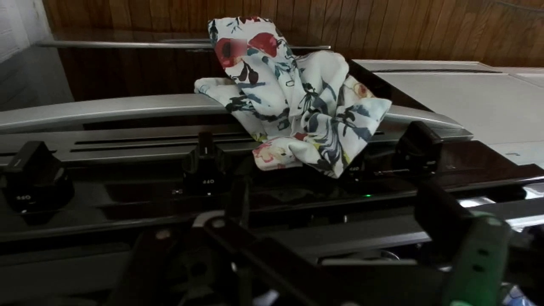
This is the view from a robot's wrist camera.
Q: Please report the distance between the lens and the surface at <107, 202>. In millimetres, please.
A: Close to 297 millimetres.
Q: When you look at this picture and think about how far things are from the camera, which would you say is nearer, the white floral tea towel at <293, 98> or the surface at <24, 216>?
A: The surface at <24, 216> sits closer.
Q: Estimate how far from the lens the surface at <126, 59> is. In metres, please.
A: The depth is 0.984 metres.
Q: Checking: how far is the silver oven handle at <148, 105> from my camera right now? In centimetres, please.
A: Estimated at 34.8 centimetres.
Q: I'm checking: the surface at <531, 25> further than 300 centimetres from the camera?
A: no
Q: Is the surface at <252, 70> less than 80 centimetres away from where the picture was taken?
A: yes
